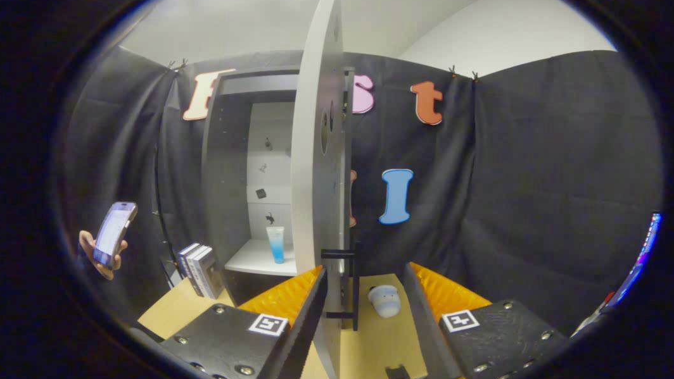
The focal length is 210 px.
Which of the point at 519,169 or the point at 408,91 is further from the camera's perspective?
the point at 408,91

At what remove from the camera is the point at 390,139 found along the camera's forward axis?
902mm

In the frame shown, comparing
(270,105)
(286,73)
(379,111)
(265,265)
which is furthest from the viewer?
(379,111)

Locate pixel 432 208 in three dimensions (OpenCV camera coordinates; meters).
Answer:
(0.481, 0.113, 0.966)

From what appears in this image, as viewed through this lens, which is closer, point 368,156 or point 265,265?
point 265,265

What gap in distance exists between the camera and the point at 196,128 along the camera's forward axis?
2.606 feet

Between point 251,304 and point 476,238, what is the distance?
1.092 metres

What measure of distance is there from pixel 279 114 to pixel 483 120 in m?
0.976

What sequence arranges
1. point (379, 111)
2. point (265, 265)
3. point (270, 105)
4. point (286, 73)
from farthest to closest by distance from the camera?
point (379, 111) > point (270, 105) > point (265, 265) > point (286, 73)

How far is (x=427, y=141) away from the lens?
91.1 centimetres

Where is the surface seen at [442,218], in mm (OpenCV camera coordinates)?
(553, 181, 990)

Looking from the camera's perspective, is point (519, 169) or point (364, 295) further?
point (364, 295)

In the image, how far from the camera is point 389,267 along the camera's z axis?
103.9 cm

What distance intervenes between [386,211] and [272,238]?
1.924 feet

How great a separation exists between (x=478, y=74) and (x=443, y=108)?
1.506 feet

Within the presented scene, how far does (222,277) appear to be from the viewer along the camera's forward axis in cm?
48.3

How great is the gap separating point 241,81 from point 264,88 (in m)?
0.078

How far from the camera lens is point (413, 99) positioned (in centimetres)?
87.0

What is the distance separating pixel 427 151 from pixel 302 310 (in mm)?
990

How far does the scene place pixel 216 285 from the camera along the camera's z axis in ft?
2.404

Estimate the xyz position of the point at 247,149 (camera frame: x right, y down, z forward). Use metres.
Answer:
(-0.346, -0.170, 0.730)

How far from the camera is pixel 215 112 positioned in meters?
0.442

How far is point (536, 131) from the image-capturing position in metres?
0.510
